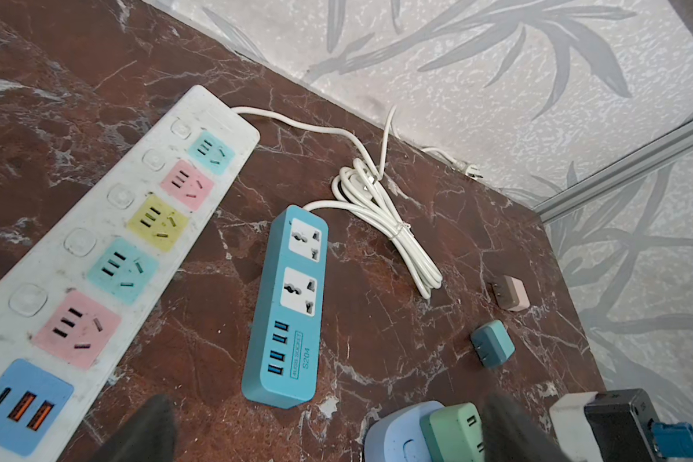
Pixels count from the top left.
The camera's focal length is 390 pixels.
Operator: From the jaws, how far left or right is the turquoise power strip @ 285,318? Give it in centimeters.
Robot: That's 3.2 cm left.
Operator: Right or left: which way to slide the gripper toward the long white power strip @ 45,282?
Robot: I'd say left.
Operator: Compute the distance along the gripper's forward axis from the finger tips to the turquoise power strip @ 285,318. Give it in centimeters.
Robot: 18.2 cm from the fingertips.
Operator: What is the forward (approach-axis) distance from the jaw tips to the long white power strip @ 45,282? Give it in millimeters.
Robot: 128 mm.
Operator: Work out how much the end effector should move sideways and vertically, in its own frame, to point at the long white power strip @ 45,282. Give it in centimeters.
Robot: It's 16.8 cm left and 6.1 cm down in the gripper's frame.
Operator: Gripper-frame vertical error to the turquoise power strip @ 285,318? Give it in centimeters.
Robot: The up/down move of the end effector in its own frame that lines it up with the turquoise power strip @ 285,318 is 14.0 cm down.
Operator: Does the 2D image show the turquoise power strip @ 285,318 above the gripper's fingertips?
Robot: Yes.
